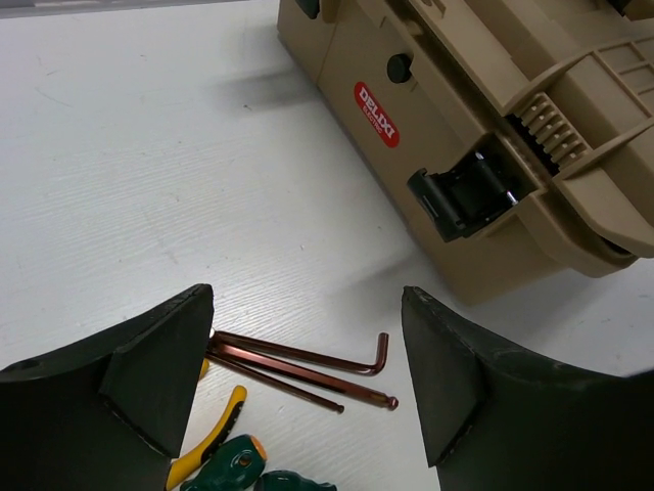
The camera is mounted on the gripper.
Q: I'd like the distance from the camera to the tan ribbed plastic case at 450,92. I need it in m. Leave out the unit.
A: 0.276
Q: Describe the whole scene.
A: A tan plastic case with a black latch and a red label stands at the upper right of a scuffed white surface. Near the bottom are some reddish-brown metal keys, a yellow and black handle, and dark green handles. Two black gripper fingers reach in from the lower left and lower right.
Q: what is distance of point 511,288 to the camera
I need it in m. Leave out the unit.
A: 0.320
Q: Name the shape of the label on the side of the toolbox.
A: A rounded, elongated oval
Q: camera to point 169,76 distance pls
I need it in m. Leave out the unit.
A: 0.438
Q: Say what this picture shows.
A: A tan plastic toolbox and several hand tools sit on a white surface, seen between two black gripper fingers.
